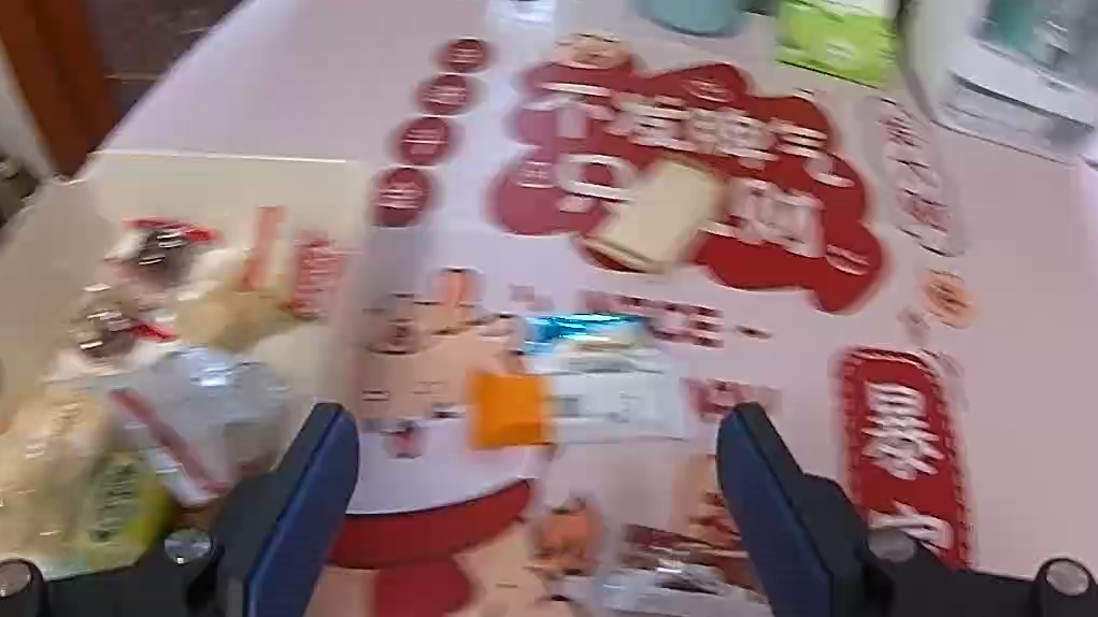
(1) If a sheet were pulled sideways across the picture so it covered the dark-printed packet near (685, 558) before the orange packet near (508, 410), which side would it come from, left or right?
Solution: right
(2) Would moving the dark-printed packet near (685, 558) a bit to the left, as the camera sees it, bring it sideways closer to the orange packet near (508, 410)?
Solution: yes
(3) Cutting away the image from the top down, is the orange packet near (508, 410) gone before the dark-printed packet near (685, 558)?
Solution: yes
